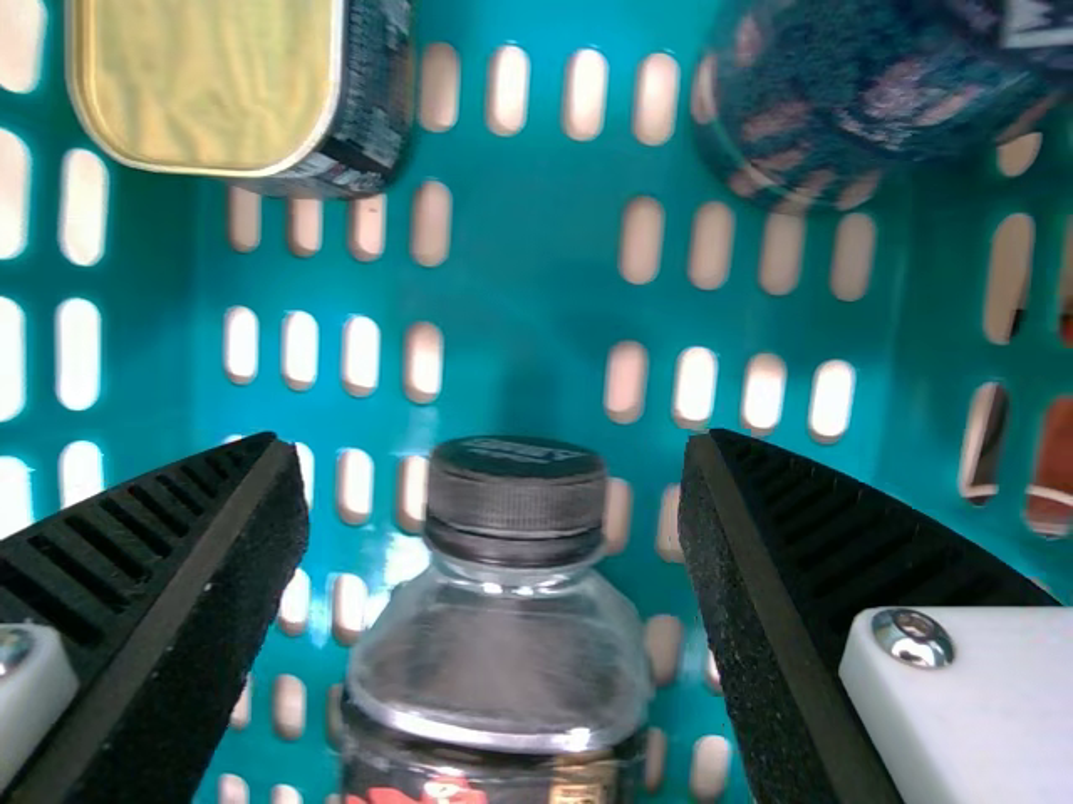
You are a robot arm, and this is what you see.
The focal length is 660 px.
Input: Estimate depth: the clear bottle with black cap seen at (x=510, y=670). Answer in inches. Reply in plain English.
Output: 4.8in from the camera.
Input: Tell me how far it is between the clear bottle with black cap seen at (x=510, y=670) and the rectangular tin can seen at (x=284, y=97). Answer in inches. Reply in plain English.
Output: It's about 4.6in.
